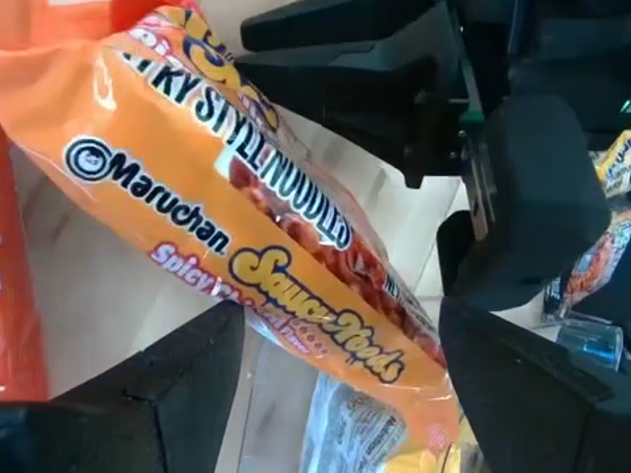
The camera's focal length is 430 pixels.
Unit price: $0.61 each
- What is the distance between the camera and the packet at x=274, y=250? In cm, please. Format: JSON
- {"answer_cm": 10.3}
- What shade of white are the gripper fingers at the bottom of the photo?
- They are black, not white.
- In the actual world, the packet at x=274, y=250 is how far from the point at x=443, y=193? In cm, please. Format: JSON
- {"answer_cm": 22.5}
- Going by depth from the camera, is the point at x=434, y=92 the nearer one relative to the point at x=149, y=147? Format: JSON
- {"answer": false}
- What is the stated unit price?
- $0.61 each
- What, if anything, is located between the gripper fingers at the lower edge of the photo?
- An orange packet of noodles is between the gripper's fingers.
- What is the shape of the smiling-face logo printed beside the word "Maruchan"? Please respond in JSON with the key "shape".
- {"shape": "round"}
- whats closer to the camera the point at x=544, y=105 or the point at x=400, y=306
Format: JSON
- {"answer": "point at x=544, y=105"}
